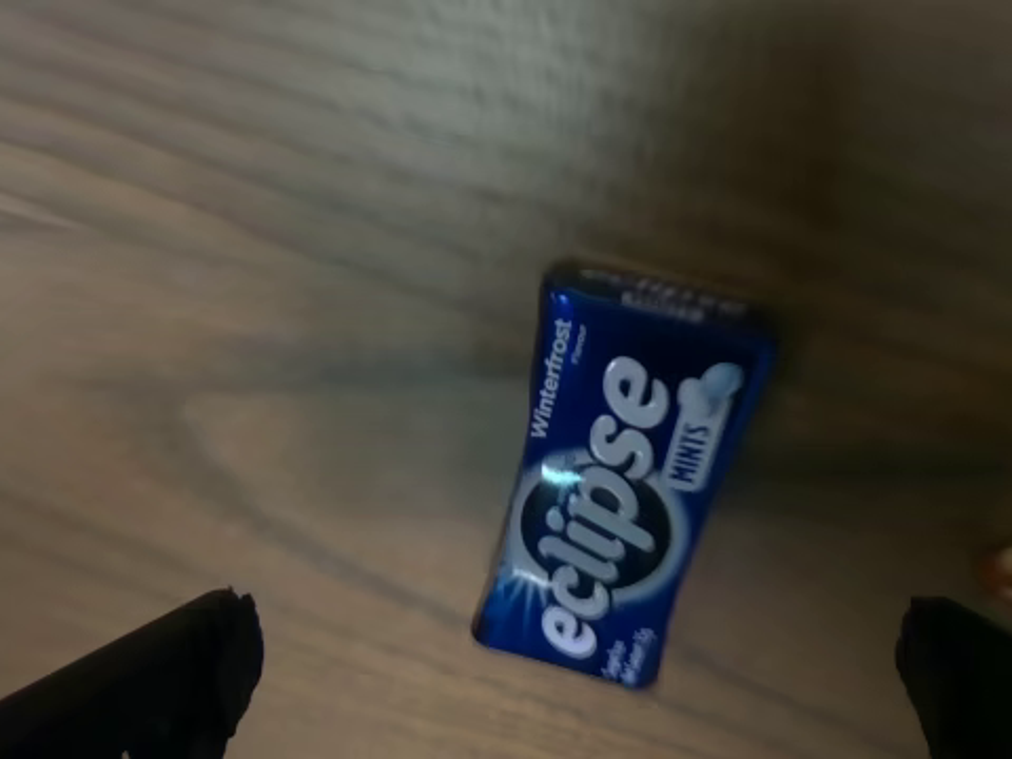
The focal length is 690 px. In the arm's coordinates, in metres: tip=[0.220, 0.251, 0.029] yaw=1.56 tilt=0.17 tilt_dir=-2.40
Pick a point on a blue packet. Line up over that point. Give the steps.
Blue packet: at (654, 351)
Spot straight below the gripper: (611, 487)
Gap right in the image ≈ 0.006 m
Gap up in the image ≈ 0.027 m
Image right, in the arm's axes = (cos(yaw), sin(yaw)) = (cos(1.56), sin(1.56)) = (0.011, 1.000)
Image up, in the arm's axes = (-sin(yaw), cos(yaw)) = (-1.000, 0.011)
Move = gap right × image right + gap up × image up = 0.006 × (0.011, 1.000) + 0.027 × (-1.000, 0.011) = (-0.027, 0.006) m
Target = tip + move = (0.220, 0.251) + (-0.027, 0.006) = (0.193, 0.257) m
Distance to move = √((-0.027)² + 0.006²) = 0.028 m
Lined up before the move (within 0.02 m)? 0.028 ≥ 0.02, so no
